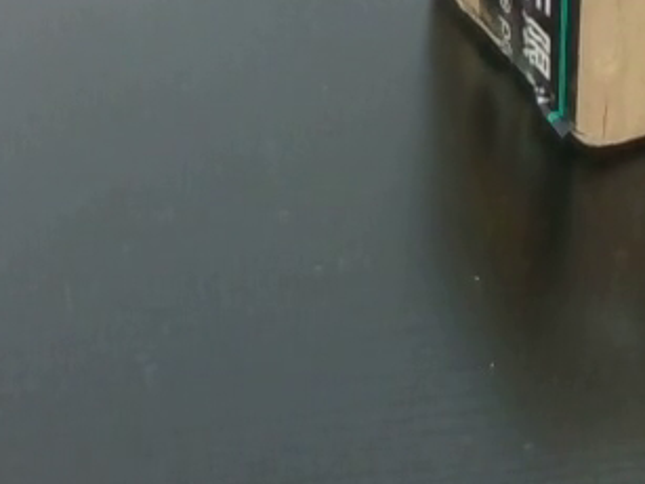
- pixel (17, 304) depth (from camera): 31 cm
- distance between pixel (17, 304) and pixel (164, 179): 5 cm
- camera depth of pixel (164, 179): 34 cm
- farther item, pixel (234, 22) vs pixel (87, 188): pixel (234, 22)
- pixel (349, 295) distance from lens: 31 cm
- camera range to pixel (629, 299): 30 cm
